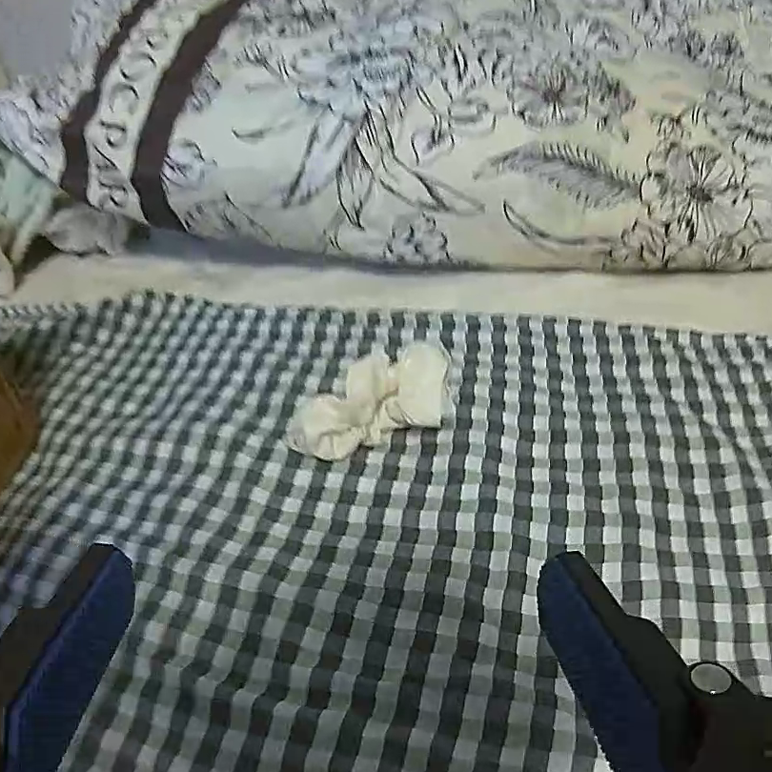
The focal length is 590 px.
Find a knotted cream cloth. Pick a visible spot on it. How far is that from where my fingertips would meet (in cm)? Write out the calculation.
Where the fingertips would meet: pixel (343, 556), depth ≈ 12.9 cm
Knotted cream cloth: pixel (383, 393), depth ≈ 33.3 cm
Forward = object depth - fingertip depth = 33.3 - 12.9 = 20.4 cm
Right of the fingertips ≈ 2.5 cm
Down from the fingertips ≈ -3.7 cm
Straight-line distance = √(forward² + right² + down²) = √(20.4² + 2.5² + (-3.7)²) = 20.9 cm
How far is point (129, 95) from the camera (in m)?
0.464
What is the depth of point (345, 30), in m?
0.458
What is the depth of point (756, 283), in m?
0.410
